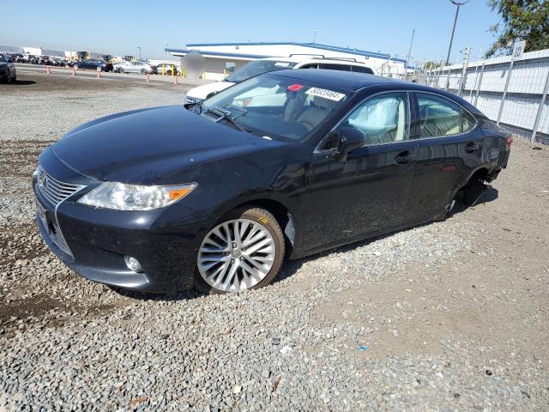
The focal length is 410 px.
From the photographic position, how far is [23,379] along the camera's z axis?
7.23 feet

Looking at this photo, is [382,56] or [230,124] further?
[382,56]

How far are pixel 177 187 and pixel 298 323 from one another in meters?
1.28

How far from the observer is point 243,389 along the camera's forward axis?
2291 millimetres

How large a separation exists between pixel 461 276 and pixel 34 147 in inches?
276

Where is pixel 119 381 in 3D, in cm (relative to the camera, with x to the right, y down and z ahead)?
(-86, 97, 225)

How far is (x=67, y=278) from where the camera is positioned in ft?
10.3

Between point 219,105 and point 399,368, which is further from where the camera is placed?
point 219,105

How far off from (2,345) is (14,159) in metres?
4.74

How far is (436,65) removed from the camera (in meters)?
26.8

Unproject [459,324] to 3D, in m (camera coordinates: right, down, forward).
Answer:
(1.41, 0.90, 3.10)

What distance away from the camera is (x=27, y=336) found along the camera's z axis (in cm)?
251

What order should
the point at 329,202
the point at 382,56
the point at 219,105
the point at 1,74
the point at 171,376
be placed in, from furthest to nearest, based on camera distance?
the point at 382,56 → the point at 1,74 → the point at 219,105 → the point at 329,202 → the point at 171,376

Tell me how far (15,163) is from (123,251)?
453cm

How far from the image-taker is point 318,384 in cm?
238

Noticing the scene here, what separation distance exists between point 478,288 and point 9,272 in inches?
153

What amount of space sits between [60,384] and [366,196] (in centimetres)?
271

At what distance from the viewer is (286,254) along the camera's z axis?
345cm

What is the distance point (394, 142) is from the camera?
386 centimetres

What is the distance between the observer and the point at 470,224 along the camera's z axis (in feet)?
16.8

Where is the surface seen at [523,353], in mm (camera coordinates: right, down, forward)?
(1731, 1022, 2830)

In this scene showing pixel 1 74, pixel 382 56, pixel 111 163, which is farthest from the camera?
pixel 382 56

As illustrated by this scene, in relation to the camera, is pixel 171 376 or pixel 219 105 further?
pixel 219 105
